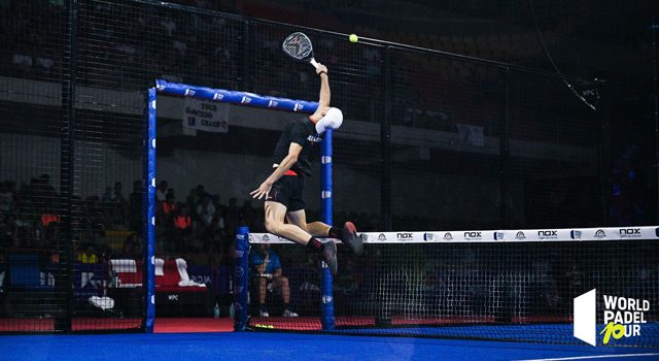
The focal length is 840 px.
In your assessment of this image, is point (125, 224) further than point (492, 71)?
No

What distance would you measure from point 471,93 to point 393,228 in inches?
151

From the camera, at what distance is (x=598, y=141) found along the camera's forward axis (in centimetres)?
1623

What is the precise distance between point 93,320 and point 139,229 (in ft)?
13.8

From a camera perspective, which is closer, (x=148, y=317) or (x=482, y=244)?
(x=148, y=317)

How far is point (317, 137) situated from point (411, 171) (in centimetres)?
1328

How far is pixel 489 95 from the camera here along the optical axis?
1811 cm

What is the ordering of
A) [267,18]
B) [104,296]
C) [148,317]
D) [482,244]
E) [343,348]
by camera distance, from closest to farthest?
[343,348] < [148,317] < [104,296] < [482,244] < [267,18]

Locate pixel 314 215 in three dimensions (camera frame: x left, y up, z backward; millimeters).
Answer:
(391, -902, -21922)

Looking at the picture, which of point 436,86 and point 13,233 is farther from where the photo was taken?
point 436,86

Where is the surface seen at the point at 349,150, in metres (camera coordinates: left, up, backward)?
(-0.53, 0.81, -22.28)

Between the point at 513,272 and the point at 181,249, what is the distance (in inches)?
292

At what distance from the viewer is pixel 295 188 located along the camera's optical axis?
9.90 metres

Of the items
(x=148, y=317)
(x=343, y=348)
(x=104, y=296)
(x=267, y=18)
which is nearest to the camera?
(x=343, y=348)

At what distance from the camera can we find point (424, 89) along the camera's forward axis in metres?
20.8

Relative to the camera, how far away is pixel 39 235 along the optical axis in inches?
630

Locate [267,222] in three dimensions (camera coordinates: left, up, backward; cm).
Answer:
(72, -48, -966)

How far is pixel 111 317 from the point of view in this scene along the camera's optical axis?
42.4 feet

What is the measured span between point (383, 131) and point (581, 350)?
5.84m

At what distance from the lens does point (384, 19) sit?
1006 inches

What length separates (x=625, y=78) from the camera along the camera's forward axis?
2152 centimetres

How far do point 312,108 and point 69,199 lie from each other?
12.7ft

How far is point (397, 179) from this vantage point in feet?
79.4
